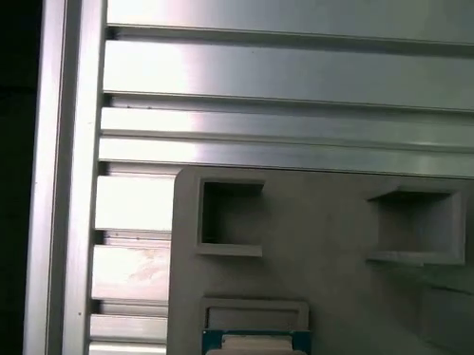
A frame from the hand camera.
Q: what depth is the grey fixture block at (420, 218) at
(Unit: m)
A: 0.202 metres
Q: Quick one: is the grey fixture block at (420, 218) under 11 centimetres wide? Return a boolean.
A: True
